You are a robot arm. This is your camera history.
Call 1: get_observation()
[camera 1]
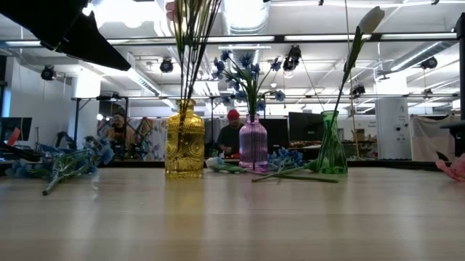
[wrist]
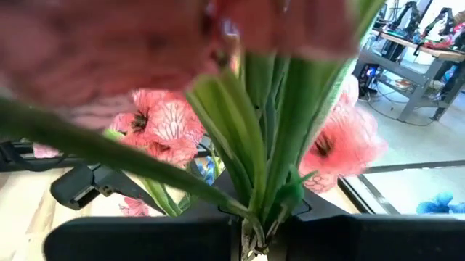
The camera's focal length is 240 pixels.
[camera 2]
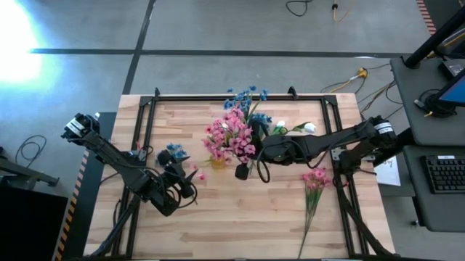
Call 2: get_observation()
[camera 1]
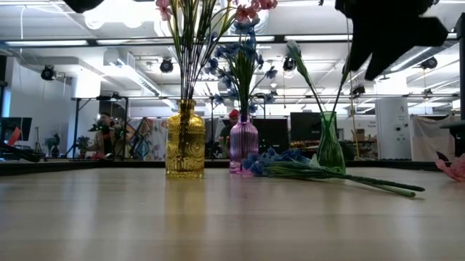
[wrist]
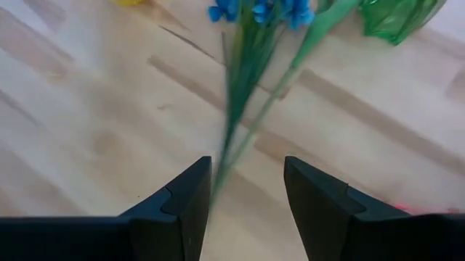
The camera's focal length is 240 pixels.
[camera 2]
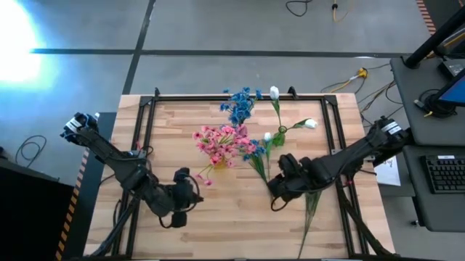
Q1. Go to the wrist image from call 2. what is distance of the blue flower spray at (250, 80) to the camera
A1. The range from the camera to the blue flower spray at (250, 80) is 0.24 m.

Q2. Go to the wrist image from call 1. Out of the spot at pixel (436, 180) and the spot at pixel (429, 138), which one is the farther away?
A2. Of the spot at pixel (436, 180) and the spot at pixel (429, 138), the camera is farther from the spot at pixel (429, 138).

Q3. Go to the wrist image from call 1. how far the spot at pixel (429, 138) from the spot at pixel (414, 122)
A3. Straight-line distance, the spot at pixel (429, 138) to the spot at pixel (414, 122): 0.35 m.

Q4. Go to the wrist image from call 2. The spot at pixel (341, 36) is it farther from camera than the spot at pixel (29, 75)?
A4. no

